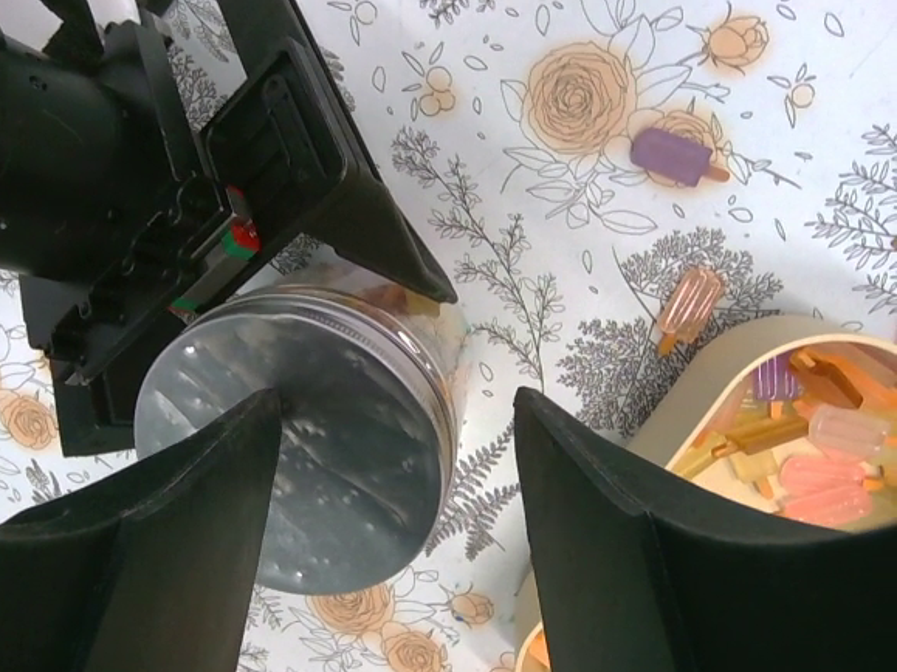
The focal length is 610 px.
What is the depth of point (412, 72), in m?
0.23
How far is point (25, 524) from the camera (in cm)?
6.9
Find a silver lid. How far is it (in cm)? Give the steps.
Pixel: (364, 466)
Edges: (203, 319), (420, 547)
Apparent size = √((420 - 203)² + (547 - 319)²) = 315 px
Actual size ≈ 8.0 cm
Depth = focal length × actual size / apparent size = 610 × 8.0 / 315 = 15.5 cm
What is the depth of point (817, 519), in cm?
23.4
